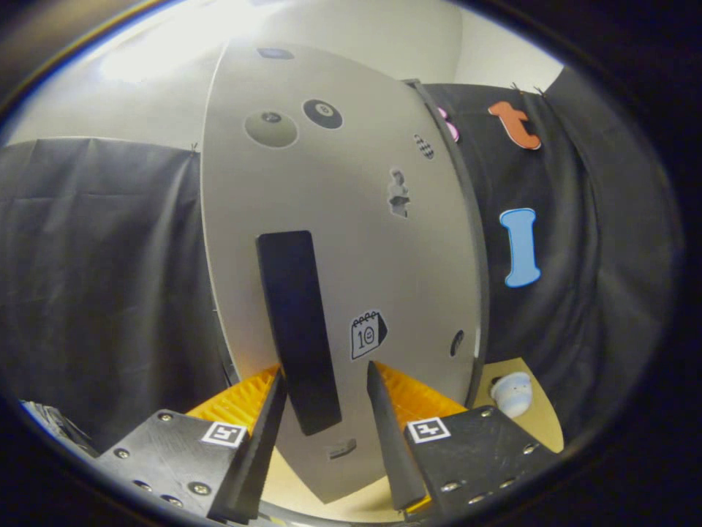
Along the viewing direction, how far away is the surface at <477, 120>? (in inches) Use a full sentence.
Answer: The distance from the camera to the surface at <477, 120> is 24 in.
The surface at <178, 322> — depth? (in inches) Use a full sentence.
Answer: The camera sees the surface at <178, 322> at a depth of 28 in.
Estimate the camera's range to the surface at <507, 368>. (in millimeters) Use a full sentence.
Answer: From where the picture was taken, the surface at <507, 368> is about 707 mm away.
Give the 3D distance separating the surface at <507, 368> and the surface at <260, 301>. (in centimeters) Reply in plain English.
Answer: Straight-line distance, the surface at <507, 368> to the surface at <260, 301>: 99 cm.
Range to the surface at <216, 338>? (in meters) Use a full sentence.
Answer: The surface at <216, 338> lies at roughly 0.86 m from the camera.
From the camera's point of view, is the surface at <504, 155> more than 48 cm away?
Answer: Yes.
